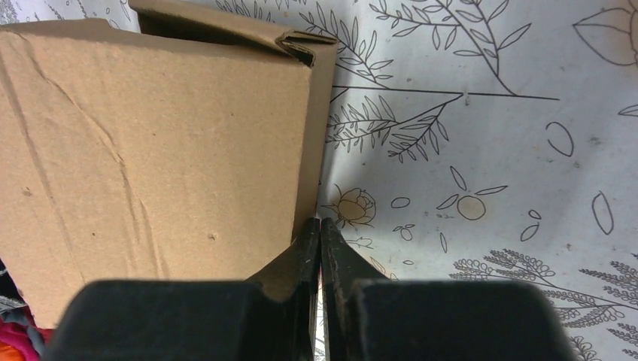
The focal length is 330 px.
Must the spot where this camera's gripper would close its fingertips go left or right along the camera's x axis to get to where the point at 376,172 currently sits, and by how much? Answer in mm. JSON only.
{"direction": "right", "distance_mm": 22}

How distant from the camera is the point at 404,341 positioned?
0.097ft

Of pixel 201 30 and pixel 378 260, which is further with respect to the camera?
pixel 378 260

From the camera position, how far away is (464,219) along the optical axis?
0.115 m

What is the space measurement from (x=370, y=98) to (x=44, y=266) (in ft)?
0.531

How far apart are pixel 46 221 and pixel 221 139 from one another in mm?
90

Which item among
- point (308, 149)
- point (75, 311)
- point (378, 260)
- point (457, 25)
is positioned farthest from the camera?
point (378, 260)

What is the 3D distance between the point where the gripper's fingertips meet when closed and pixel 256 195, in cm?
4.1

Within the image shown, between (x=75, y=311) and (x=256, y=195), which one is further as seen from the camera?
(x=256, y=195)

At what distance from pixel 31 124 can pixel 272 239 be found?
3.71 inches

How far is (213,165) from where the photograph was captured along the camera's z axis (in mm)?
114

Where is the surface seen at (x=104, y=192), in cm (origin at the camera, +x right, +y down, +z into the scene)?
(-8.5, 0.3, 12.6)

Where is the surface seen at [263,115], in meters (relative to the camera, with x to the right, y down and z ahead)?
(-0.018, -0.022, 0.103)

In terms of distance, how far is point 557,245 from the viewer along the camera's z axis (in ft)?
0.332

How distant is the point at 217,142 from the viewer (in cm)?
10.9

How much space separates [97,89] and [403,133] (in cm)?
10.3

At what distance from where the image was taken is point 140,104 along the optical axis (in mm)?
105

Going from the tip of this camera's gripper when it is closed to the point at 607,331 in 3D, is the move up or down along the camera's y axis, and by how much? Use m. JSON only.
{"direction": "down", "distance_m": 0.029}

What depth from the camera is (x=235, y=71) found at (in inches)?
3.77

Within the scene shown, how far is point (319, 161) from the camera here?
0.134 m

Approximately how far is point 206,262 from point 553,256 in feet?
0.421

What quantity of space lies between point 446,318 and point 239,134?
0.297ft

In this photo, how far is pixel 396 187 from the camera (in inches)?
4.92

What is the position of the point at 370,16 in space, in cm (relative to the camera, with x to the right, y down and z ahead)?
(1.6, -5.5, 10.6)

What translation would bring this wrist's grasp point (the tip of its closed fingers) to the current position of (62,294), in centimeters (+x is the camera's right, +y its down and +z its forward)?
(-12.5, 3.5, 0.6)

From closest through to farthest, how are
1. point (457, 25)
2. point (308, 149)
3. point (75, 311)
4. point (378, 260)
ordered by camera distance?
point (75, 311), point (457, 25), point (308, 149), point (378, 260)

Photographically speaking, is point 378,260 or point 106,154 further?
point 378,260
